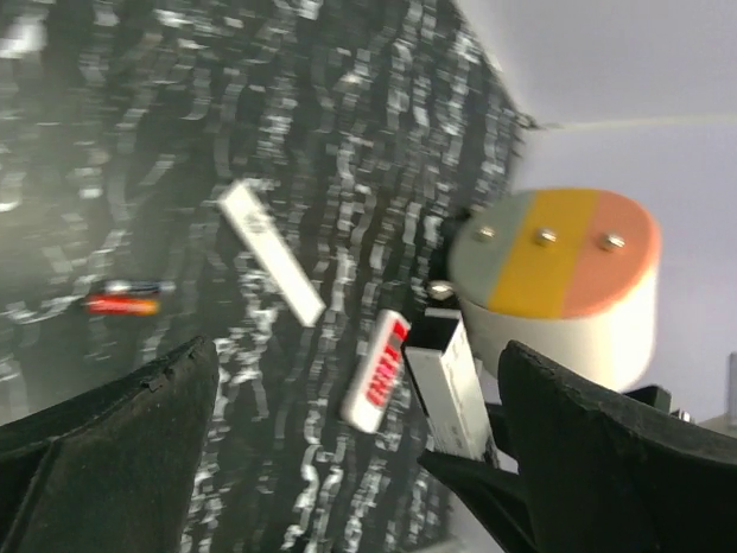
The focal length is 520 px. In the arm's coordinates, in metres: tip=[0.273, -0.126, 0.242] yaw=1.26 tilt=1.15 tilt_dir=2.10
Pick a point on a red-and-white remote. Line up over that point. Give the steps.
Red-and-white remote: pixel (368, 396)
Going straight down, the gripper lands at: (9, 290)
Error right in the picture ≈ 0.326 m
Error up in the picture ≈ -0.148 m
Picture right, in the arm's axes = (cos(yaw), sin(yaw)) = (cos(1.26), sin(1.26)) = (0.306, 0.952)
Picture up, in the arm's axes = (-sin(yaw), cos(yaw)) = (-0.952, 0.306)
Move = error right · picture right + error up · picture up = 0.326 · (0.306, 0.952) + (-0.148) · (-0.952, 0.306) = (0.241, 0.265) m
Goal = tip + move = (0.273, -0.126) + (0.241, 0.265) = (0.514, 0.139) m
Length of the move = √(0.241² + 0.265²) = 0.358 m
Already lined up (within 0.02 m)? 0.358 ≥ 0.02, so no
